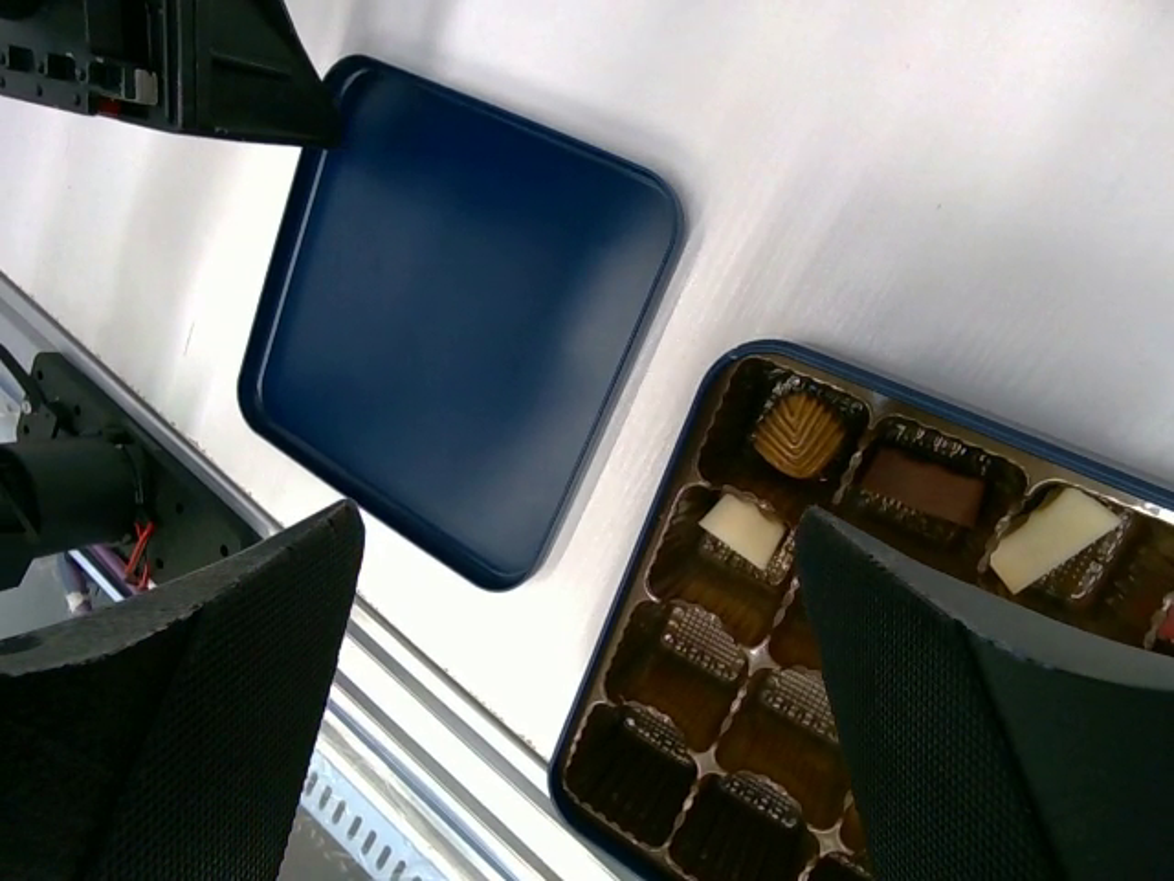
Q: Grasp planning: width of the brown chocolate at (927, 487) (inches)?
A: 0.6 inches
Q: Along the viewing direction, how far away is the brown chocolate at (927, 487)?
A. 8.7 inches B. 12.5 inches
A: A
Q: how far is it the brown chocolate at (927, 487) to the tray at (470, 267)
A. 7.9 inches B. 3.8 inches C. 5.5 inches
A: A
